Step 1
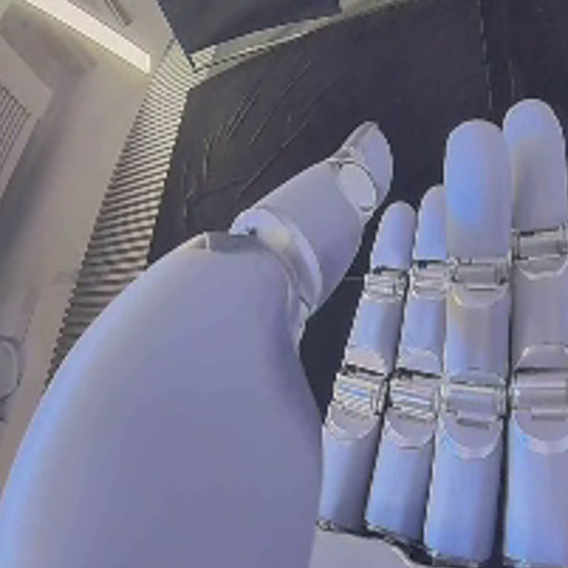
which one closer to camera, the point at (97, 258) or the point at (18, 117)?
The point at (97, 258)
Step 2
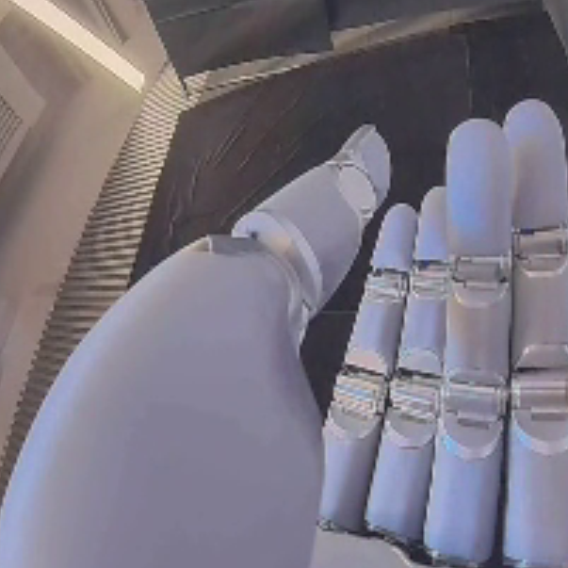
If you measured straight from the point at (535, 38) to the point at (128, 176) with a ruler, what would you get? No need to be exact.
1.4 m
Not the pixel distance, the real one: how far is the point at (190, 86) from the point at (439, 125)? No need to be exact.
1.1 m
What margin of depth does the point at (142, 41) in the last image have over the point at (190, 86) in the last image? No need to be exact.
0.6 m
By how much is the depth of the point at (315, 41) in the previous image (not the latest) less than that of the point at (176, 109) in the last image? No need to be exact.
0.4 m
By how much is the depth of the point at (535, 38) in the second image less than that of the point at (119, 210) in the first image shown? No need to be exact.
0.5 m
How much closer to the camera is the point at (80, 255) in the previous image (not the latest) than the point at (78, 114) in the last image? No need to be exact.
0.5 m
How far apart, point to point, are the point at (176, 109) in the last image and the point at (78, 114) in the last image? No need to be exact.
0.8 m
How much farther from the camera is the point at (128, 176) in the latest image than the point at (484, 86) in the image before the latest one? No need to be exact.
0.6 m
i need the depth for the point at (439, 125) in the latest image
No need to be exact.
0.9 m
